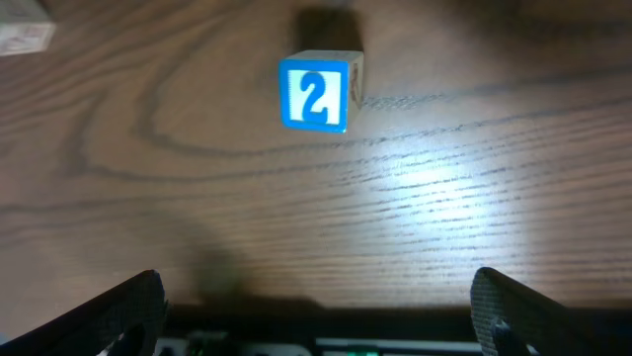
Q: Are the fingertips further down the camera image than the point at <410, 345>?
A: no
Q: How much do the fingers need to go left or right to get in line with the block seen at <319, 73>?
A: right: 2 millimetres
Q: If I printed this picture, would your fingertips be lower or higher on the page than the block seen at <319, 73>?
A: lower
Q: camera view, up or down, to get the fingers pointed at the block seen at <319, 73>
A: up
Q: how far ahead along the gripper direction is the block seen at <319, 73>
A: 60 millimetres
